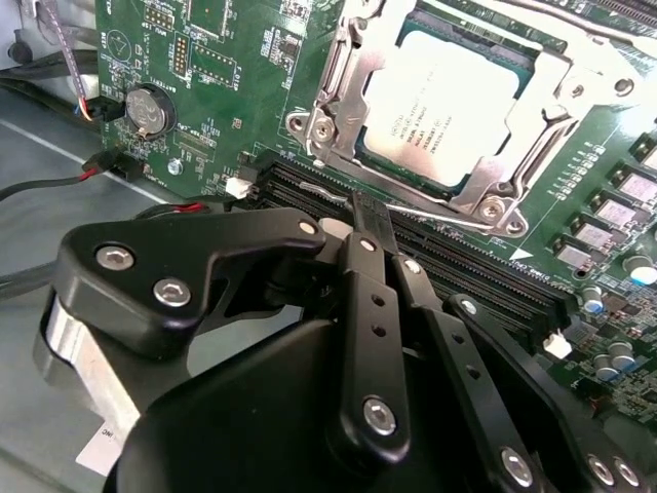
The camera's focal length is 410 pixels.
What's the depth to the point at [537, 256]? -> Estimated at 159 mm.
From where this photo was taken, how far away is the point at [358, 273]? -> 104 mm or so.
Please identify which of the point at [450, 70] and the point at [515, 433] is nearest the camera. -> I'd say the point at [515, 433].
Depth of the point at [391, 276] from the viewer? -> It's roughly 125 mm from the lens.
